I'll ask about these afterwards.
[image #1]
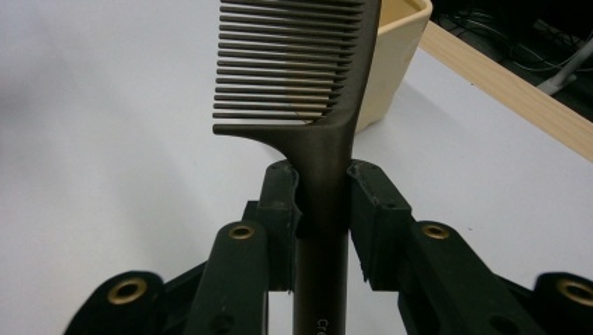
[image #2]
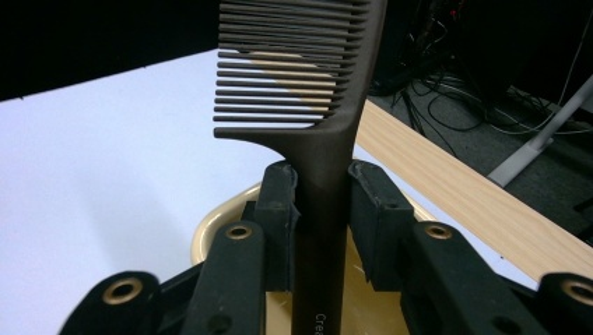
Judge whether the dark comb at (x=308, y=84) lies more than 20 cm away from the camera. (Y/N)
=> N
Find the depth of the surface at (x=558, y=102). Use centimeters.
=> 140.5
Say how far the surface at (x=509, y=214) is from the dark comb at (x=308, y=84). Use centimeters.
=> 29.3
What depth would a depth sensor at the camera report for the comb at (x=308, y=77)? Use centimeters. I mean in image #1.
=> 8.8
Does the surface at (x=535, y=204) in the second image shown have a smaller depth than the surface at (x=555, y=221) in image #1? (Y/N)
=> N
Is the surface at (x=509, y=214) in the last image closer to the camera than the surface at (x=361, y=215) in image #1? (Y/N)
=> N
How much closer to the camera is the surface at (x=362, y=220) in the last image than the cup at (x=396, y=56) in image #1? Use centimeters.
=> 13.5
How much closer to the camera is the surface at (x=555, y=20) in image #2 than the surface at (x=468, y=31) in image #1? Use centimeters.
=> 52.0
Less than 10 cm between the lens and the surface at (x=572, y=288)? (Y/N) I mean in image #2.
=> Y
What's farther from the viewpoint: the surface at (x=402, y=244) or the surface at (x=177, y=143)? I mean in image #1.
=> surface at (x=177, y=143)
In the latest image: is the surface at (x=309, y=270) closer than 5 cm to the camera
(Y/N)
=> N
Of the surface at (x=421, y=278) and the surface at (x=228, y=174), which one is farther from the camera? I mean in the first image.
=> surface at (x=228, y=174)
